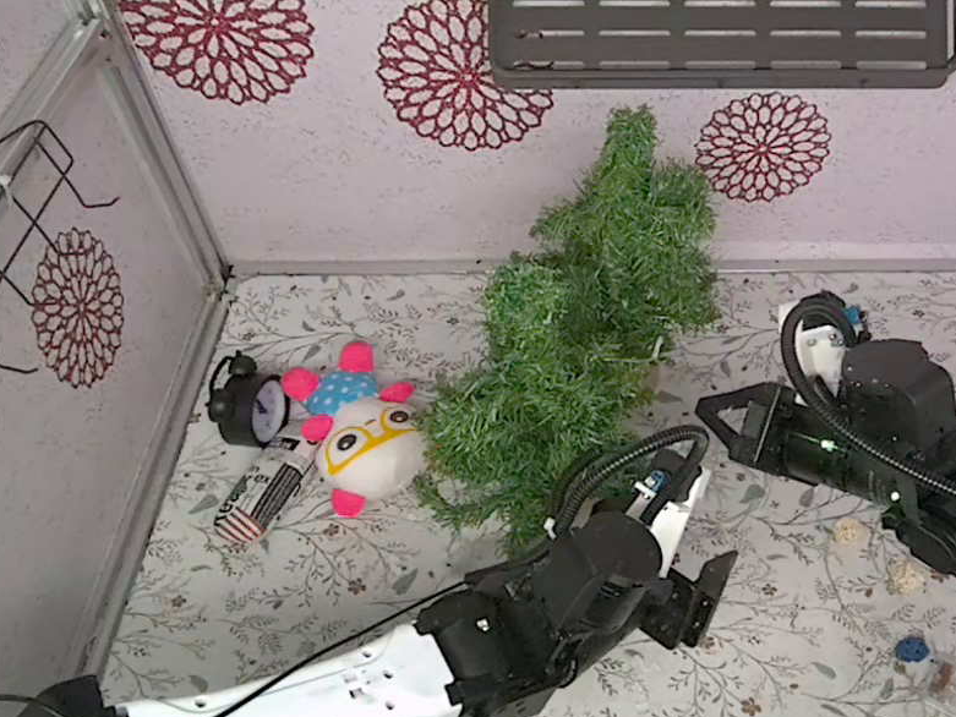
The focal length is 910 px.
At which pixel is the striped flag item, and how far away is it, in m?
(250, 512), 0.965 m
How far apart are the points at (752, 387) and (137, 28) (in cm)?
79.2
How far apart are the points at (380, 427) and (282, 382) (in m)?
0.149
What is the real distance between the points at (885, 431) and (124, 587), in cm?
80.7
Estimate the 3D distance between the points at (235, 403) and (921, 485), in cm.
73.8
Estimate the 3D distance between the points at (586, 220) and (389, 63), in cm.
33.5
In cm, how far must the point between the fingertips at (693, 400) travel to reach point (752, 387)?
6.6
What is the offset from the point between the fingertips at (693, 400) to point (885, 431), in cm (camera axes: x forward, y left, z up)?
-16.8, -11.1, -1.1
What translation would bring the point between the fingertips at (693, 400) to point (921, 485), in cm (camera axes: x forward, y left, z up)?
-16.9, -13.3, -4.6
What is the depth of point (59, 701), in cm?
44.0
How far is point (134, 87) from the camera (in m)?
1.026
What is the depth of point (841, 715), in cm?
86.1
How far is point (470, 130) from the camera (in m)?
1.122
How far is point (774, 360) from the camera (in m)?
1.137
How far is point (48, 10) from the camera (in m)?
0.919
